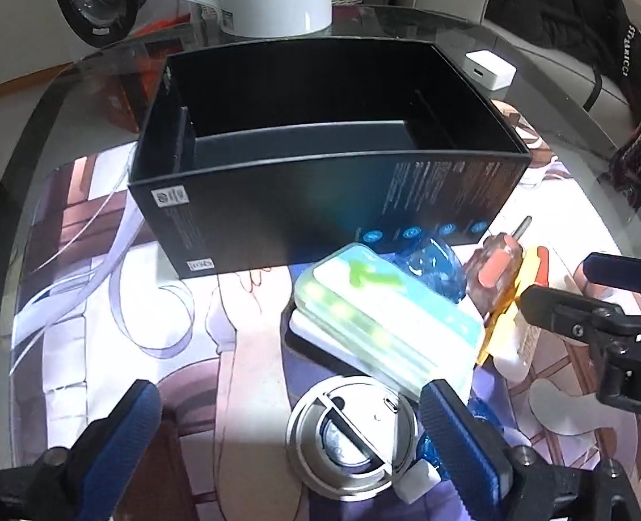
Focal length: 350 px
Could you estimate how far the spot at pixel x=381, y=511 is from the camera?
0.122 m
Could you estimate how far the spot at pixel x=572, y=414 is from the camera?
0.145 m
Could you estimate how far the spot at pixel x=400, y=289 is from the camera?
0.148 m
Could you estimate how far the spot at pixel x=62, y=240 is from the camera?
0.184 m
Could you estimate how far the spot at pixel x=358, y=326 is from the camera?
0.134 m
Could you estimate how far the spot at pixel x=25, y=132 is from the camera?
0.267 m
